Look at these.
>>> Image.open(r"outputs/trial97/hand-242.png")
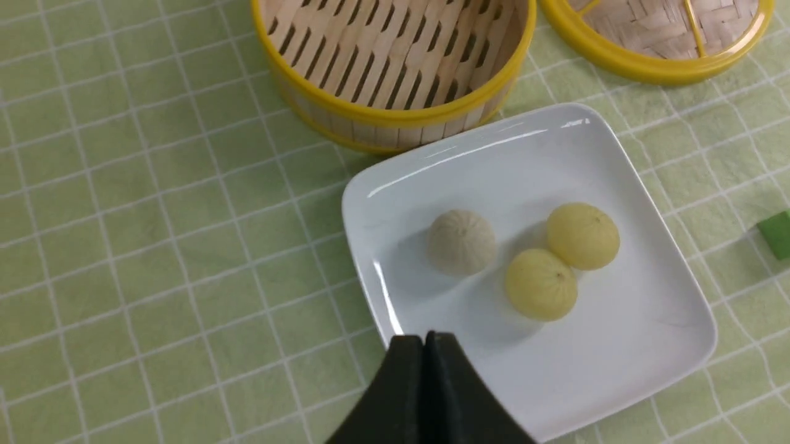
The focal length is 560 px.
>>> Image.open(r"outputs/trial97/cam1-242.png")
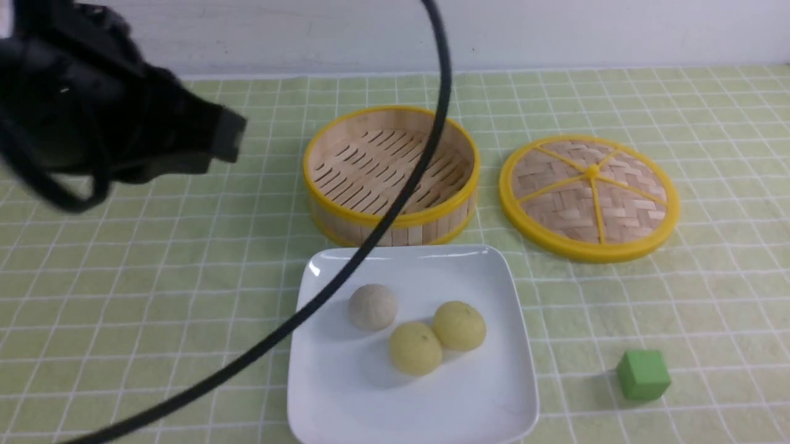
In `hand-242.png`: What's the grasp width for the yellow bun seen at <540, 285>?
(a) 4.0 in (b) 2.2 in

(b) 2.2 in

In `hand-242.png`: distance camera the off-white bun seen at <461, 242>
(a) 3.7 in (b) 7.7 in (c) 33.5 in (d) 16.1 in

(d) 16.1 in

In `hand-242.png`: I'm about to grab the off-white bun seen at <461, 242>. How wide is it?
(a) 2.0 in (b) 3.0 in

(a) 2.0 in

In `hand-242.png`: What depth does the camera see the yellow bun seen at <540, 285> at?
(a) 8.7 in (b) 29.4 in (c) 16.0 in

(c) 16.0 in

